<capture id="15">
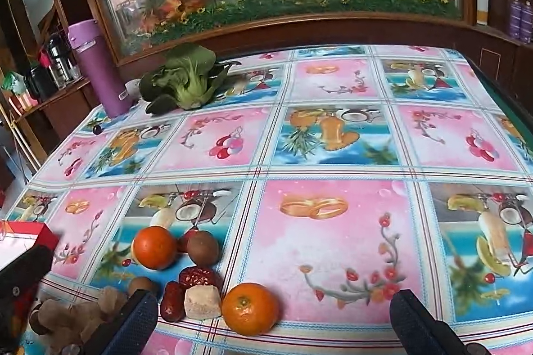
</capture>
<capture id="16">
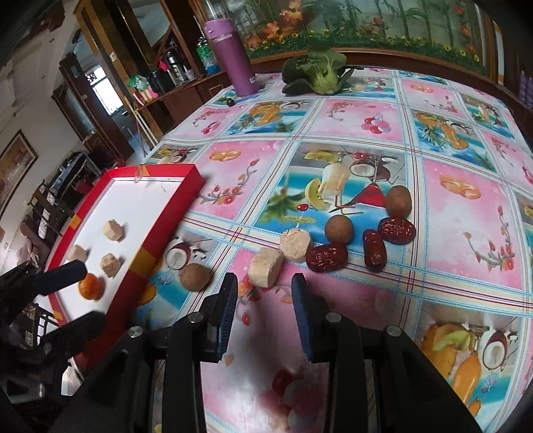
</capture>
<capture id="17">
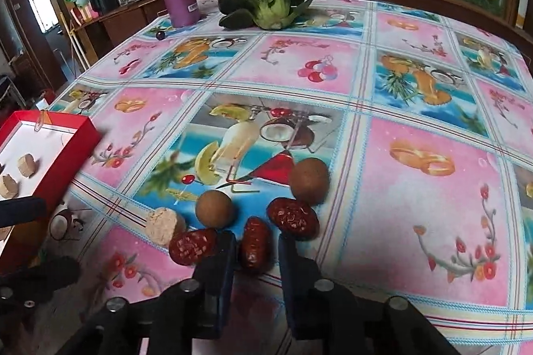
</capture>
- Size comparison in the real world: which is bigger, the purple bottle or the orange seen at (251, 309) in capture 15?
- the purple bottle
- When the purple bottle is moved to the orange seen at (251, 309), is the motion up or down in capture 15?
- down
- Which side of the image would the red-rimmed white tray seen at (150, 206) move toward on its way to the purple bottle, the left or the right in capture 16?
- right
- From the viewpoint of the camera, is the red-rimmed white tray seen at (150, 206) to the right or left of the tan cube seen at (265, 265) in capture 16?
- left
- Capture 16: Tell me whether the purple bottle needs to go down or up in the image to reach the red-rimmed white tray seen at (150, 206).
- down
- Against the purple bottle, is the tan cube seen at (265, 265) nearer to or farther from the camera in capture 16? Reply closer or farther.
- closer
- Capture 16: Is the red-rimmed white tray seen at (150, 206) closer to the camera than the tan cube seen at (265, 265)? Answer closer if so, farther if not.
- farther
